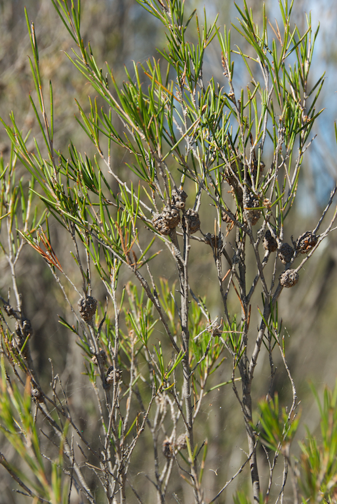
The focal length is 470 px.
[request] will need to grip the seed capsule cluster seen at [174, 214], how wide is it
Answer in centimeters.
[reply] approx. 2.5 cm
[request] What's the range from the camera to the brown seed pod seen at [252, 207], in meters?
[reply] approx. 0.271 m
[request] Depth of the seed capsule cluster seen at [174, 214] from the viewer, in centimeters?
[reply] approx. 25.6 cm
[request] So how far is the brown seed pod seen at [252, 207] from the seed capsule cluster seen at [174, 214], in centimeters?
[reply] approx. 4.8 cm
